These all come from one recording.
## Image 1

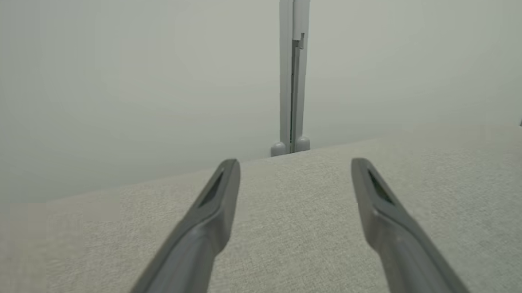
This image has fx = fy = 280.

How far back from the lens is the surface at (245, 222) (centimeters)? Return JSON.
{"answer_cm": 28.0}
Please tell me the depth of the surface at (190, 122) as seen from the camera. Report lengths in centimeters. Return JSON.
{"answer_cm": 63.5}
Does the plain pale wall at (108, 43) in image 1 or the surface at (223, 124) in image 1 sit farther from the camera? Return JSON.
{"answer": "surface at (223, 124) in image 1"}
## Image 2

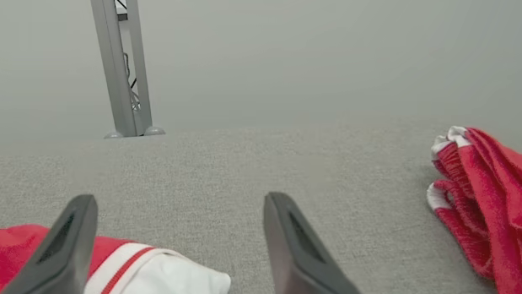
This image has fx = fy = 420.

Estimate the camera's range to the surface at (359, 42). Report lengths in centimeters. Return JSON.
{"answer_cm": 71.5}
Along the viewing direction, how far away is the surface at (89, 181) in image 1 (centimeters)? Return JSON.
{"answer_cm": 63.2}
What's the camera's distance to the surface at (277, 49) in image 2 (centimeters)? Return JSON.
{"answer_cm": 69.8}
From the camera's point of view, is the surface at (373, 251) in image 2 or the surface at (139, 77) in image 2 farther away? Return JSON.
{"answer": "surface at (139, 77) in image 2"}
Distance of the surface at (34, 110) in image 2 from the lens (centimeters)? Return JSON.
{"answer_cm": 65.7}
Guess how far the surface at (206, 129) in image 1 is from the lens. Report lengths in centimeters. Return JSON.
{"answer_cm": 65.1}
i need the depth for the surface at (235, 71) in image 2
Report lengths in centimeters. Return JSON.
{"answer_cm": 70.3}
